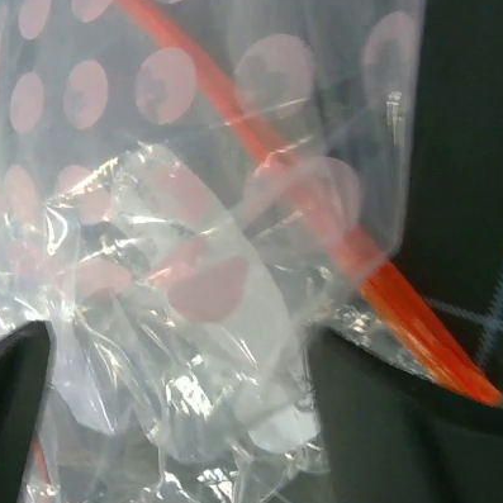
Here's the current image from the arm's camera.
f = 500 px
How far is the orange-red strip at 316,205 laterally from where the fingertips are? Answer: 4.6 cm to the right
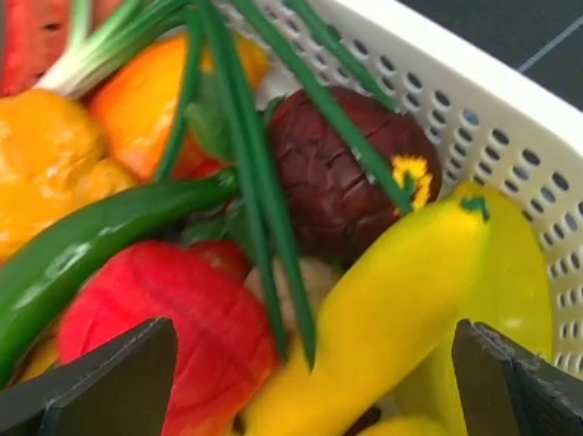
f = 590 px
How far is the long green pepper at 35,303 laterally from where the fingertips are? Answer: 9.4 cm to the left
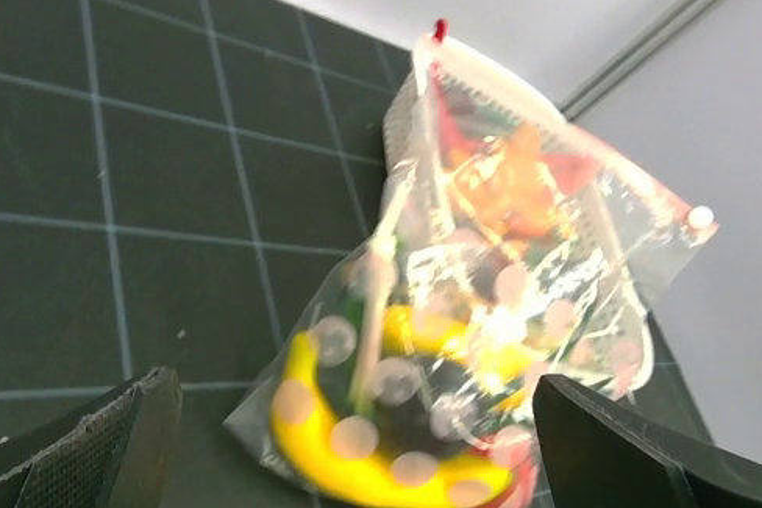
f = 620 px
How far is the yellow banana at 369,468 laterally from where the fingertips are? Answer: 0.3 cm to the right
